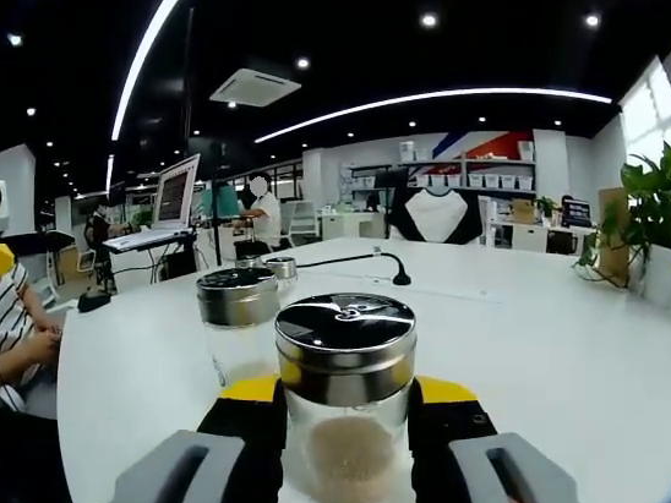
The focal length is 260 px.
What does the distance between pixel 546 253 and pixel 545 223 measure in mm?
1889

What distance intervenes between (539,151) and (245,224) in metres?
4.944

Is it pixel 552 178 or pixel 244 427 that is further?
pixel 552 178

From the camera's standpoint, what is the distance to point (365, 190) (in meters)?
5.801

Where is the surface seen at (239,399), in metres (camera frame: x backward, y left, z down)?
(-0.081, 0.037, 0.055)

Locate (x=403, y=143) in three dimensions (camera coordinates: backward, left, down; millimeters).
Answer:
(-4909, -1385, -2255)

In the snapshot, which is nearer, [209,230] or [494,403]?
[494,403]

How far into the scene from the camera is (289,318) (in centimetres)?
9.6

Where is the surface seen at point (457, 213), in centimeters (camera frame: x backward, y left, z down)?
(-116.0, -59.5, -19.2)

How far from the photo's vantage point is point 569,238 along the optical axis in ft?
7.470

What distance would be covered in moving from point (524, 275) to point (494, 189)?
439.3 cm

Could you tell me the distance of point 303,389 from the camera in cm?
8.0

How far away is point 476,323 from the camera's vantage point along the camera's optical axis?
31.1 centimetres

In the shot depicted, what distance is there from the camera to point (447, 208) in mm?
1190

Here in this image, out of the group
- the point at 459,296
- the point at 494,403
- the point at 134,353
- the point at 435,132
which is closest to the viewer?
the point at 494,403

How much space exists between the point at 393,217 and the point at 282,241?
162.2cm

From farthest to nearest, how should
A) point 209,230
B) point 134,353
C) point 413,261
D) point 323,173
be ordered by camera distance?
1. point 323,173
2. point 209,230
3. point 413,261
4. point 134,353

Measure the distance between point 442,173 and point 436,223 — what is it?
13.959 ft

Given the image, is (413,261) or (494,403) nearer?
(494,403)

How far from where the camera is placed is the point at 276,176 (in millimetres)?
6383

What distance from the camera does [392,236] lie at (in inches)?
50.01

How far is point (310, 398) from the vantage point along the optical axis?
0.079 meters

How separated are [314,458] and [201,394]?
16.3cm
